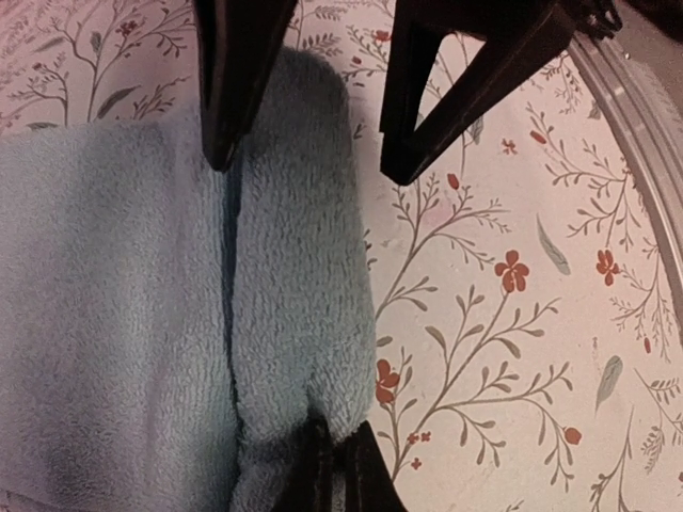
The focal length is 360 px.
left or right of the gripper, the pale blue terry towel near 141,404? left
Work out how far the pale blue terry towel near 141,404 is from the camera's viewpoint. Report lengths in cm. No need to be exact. roughly 10 centimetres
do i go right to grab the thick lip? yes
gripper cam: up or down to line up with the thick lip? up
